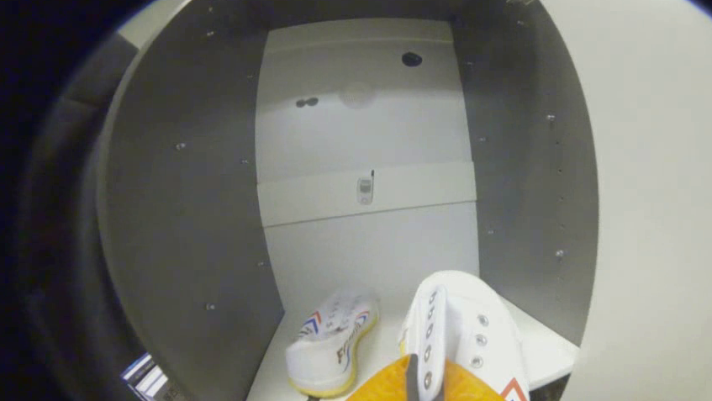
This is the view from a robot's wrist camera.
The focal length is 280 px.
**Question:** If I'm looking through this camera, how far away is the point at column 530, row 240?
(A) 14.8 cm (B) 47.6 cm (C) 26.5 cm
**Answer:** (C)

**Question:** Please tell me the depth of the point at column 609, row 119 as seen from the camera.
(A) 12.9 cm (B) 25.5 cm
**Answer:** (A)

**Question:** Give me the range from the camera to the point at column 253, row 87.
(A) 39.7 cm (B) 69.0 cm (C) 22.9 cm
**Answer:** (A)

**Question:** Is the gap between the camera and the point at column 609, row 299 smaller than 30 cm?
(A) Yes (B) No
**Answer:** (A)

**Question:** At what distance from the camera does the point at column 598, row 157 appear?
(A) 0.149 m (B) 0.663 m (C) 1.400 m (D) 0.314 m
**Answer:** (A)

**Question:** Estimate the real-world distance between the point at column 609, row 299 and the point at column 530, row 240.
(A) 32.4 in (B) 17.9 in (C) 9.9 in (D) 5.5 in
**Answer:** (D)

